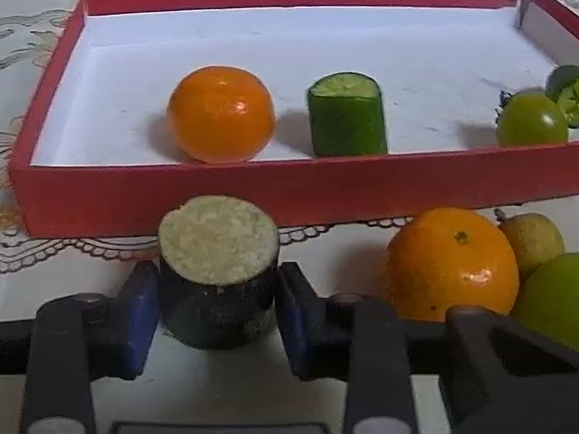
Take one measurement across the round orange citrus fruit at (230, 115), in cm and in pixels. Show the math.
Physical size ~ 4.5 cm
Endpoints: (167, 115), (274, 115)
Size in pixels = 274 - 167 = 107 px
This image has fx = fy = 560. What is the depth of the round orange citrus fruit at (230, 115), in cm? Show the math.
Depth = focal length * physical size / size in pixels = 560 * 4.5 / 107 = 23.6 cm
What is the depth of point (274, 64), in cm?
32.1
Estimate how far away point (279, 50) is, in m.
0.34
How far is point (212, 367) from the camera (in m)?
0.15
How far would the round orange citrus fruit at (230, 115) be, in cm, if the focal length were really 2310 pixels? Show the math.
Depth = focal length * physical size / size in pixels = 2310 * 4.5 / 107 = 97.1 cm
